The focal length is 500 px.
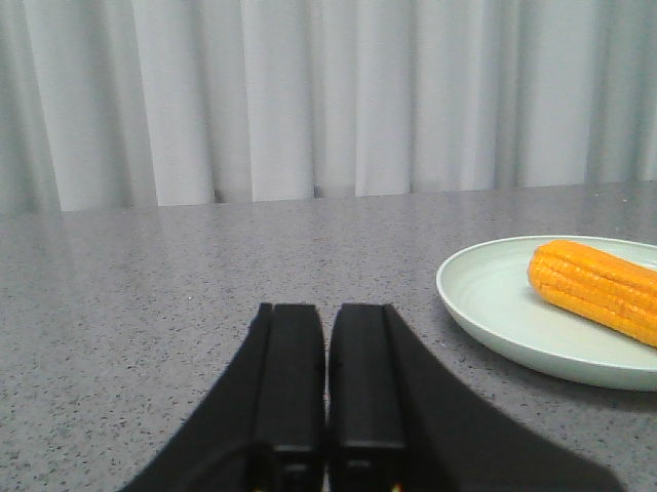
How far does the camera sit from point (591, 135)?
690 mm

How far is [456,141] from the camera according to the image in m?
0.701

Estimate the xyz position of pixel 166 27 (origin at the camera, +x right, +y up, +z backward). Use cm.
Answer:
(-20.8, 25.2, -65.0)

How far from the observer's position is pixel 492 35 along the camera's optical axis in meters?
0.648

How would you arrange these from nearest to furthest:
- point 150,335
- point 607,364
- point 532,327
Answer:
point 607,364 < point 532,327 < point 150,335

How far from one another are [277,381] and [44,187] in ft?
2.499

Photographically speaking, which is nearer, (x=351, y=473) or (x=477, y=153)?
(x=351, y=473)

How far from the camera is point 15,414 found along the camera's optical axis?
277mm

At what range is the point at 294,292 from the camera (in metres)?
0.412

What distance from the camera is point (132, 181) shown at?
0.740m

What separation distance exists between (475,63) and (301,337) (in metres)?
0.635

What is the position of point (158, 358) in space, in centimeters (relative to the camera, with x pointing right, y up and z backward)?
(-11.0, -8.7, -32.5)

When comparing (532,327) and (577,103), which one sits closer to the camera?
(532,327)

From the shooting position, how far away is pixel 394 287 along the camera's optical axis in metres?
0.408

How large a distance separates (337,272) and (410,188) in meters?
0.312

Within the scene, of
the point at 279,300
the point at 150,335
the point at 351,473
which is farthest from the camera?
the point at 279,300

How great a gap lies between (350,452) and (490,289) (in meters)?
0.328

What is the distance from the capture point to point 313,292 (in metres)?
0.409

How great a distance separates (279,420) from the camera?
0.254ft

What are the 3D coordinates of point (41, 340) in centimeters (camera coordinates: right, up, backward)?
(-20.3, -8.3, -35.9)

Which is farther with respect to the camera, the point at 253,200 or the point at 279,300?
the point at 253,200

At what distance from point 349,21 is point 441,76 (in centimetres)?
14.1
